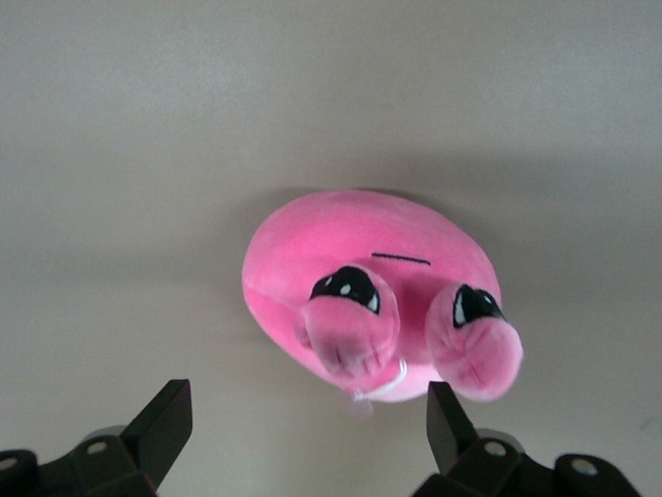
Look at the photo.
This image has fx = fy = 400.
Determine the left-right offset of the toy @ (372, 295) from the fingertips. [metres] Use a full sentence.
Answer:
With respect to the gripper tips, the lateral displacement of the toy @ (372, 295) is 0.029 m to the right.
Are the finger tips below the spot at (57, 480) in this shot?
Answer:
No.
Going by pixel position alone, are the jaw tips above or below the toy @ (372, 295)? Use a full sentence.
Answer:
The jaw tips appear below the toy @ (372, 295) in the image.
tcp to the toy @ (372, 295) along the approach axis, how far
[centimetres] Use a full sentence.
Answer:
The fingertips would draw level with the toy @ (372, 295) after a forward move of 3.0 cm.
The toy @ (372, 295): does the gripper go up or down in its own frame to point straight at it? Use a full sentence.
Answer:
In the tool frame, the vertical direction toward the toy @ (372, 295) is up.
